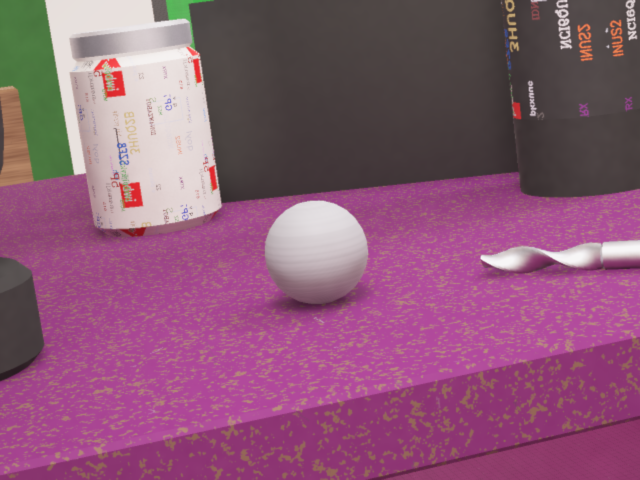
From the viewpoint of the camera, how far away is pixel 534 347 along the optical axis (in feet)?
1.352

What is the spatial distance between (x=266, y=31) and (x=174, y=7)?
1972mm

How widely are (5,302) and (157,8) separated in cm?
551.5

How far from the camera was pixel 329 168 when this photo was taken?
77.4 centimetres

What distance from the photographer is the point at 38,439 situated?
0.386 metres

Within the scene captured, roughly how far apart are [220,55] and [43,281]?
0.209 meters

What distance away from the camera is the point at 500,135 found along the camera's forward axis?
755 mm

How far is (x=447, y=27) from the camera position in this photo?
74.7cm

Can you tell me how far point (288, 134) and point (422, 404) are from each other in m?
0.395

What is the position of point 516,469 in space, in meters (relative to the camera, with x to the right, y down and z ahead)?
(0.422, 0.493, 2.798)

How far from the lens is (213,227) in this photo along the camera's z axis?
707mm

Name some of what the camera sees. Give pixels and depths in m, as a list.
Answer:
- ball [316, 252]: 0.484 m

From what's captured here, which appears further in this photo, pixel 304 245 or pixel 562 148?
pixel 562 148

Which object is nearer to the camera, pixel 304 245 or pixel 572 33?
pixel 304 245

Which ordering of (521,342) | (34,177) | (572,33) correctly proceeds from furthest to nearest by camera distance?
(34,177), (572,33), (521,342)

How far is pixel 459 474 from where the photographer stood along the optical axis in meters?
2.812

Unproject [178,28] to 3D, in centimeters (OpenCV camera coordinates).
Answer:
(-7.6, -11.4, 70.0)

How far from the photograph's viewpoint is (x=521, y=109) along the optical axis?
2.194 ft
